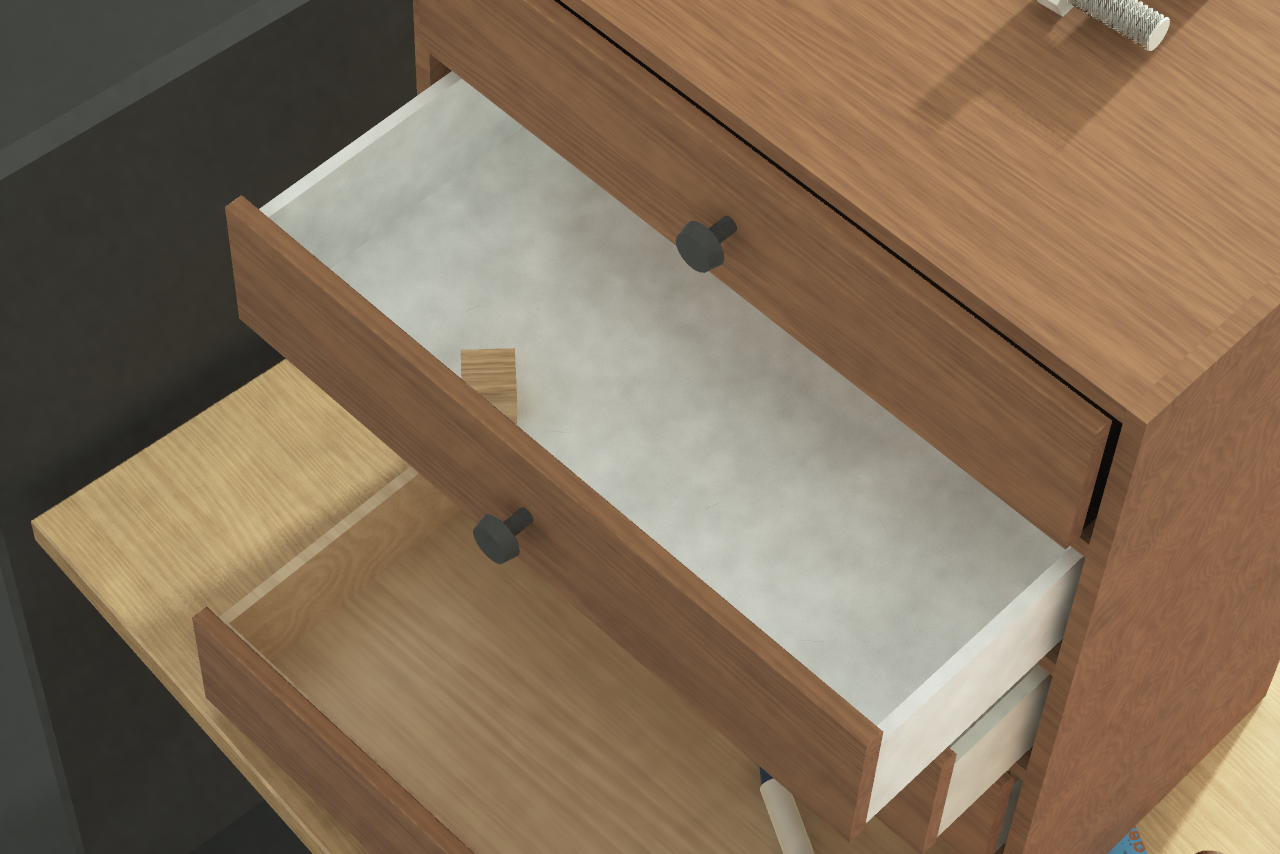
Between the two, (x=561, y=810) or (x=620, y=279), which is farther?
(x=561, y=810)

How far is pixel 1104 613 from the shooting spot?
5.144ft

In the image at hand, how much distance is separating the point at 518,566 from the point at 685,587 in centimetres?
54.8

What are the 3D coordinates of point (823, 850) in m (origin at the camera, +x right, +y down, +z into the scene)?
(0.117, 0.270, 1.928)

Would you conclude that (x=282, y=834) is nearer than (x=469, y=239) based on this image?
No

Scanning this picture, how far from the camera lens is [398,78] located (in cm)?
208.3

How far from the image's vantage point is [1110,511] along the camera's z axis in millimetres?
1479

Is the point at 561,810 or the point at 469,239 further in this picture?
the point at 561,810

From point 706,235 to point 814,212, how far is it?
2.58 inches

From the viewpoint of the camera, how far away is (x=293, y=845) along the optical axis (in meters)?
2.652

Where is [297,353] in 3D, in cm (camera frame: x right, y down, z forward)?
(-19.1, -4.1, 169.0)

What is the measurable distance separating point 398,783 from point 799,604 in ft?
1.109

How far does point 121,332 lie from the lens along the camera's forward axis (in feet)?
6.745

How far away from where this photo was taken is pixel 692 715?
1982 mm

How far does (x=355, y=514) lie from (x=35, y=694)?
47.7cm

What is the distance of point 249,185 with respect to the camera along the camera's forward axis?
2.045 meters

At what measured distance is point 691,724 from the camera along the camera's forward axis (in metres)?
1.979
